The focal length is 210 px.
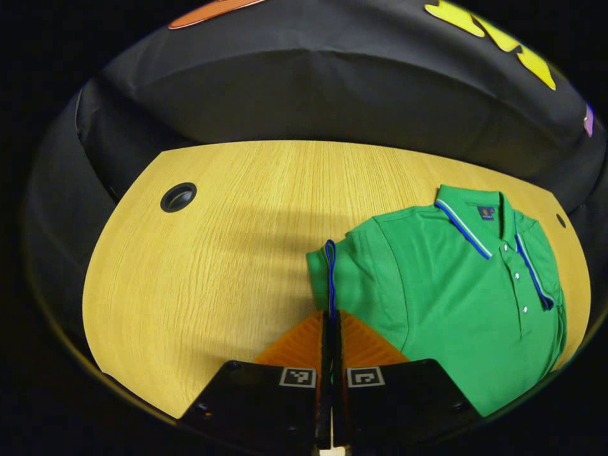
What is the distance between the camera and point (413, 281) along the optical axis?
0.496ft

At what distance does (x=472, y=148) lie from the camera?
0.250m

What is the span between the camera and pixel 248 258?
17.1 centimetres

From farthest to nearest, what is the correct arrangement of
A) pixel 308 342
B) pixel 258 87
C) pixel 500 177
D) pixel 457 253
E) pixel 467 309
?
pixel 500 177, pixel 258 87, pixel 457 253, pixel 467 309, pixel 308 342

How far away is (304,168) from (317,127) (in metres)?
0.094

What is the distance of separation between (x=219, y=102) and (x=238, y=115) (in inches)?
1.69

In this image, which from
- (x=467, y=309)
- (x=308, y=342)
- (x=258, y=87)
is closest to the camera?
(x=308, y=342)

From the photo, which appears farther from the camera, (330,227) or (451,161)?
(451,161)

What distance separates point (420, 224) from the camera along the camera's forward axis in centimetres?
18.7

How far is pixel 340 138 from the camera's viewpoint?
288 mm

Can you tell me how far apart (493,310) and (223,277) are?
0.264m

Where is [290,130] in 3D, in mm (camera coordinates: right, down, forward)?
(-26, -171, 282)

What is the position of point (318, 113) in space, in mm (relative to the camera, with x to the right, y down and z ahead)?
(15, -190, 251)

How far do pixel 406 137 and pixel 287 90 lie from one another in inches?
8.01

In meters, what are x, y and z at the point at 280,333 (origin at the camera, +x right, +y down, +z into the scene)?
(-0.020, 0.090, 0.134)

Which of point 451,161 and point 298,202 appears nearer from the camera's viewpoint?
point 298,202

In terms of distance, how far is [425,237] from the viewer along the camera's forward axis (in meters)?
0.178

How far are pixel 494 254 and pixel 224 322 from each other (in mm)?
294

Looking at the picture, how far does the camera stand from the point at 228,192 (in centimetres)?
22.3

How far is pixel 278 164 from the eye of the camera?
0.832 ft

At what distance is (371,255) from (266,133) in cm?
26.2

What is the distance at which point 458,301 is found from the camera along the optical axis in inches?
5.30

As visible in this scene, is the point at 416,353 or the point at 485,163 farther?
the point at 485,163
